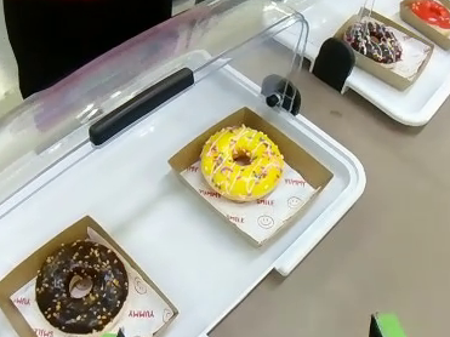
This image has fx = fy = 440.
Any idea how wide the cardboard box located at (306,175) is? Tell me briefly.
Just about 14.4 centimeters.
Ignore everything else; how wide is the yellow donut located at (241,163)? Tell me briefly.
Probably around 9.2 centimeters.
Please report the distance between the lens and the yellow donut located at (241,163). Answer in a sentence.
That's 51.4 centimeters.
